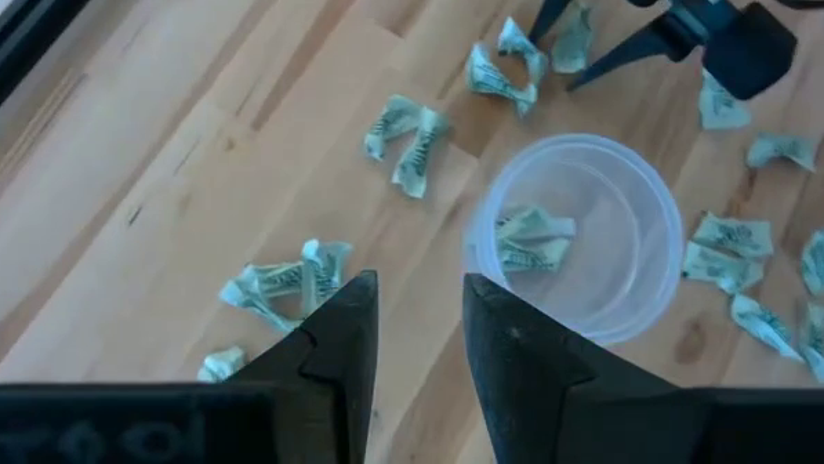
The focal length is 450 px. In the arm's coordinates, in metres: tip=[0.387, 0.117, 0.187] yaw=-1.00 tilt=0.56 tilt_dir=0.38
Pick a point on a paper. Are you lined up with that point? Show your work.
Paper: at (743, 236)
Spot straight below the gripper: (369, 306)
Error right in the image ≈ 0.273 m
Error up in the image ≈ 0.048 m
Image right, in the arm's axes = (cos(yaw), sin(yaw)) = (cos(-1.00), sin(-1.00)) = (0.540, -0.841)
Image up, in the arm's axes = (-sin(yaw), cos(yaw)) = (0.841, 0.540)
Move = error right × image right + error up × image up = 0.273 × (0.540, -0.841) + 0.048 × (0.841, 0.540) = (0.188, -0.204) m
Goal = tip + move = (0.387, 0.117) + (0.188, -0.204) = (0.575, -0.087) m
Length of the move = √(0.188² + (-0.204)²) = 0.277 m
Lined up (within 0.02 m)? 0.277 ≥ 0.02, so no
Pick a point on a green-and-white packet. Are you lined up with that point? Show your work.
Green-and-white packet: at (412, 169)
Spot straight below the gripper: (369, 306)
Error right in the image ≈ 0.028 m
Error up in the image ≈ 0.089 m
Image right, in the arm's axes = (cos(yaw), sin(yaw)) = (cos(-1.00), sin(-1.00)) = (0.540, -0.841)
Image up, in the arm's axes = (-sin(yaw), cos(yaw)) = (0.841, 0.540)
Move = error right × image right + error up × image up = 0.028 × (0.540, -0.841) + 0.089 × (0.841, 0.540) = (0.090, 0.025) m
Goal = tip + move = (0.387, 0.117) + (0.090, 0.025) = (0.477, 0.142) m
Length of the move = √(0.090² + 0.025²) = 0.093 m
Lined up (within 0.02 m)? 0.093 ≥ 0.02, so no
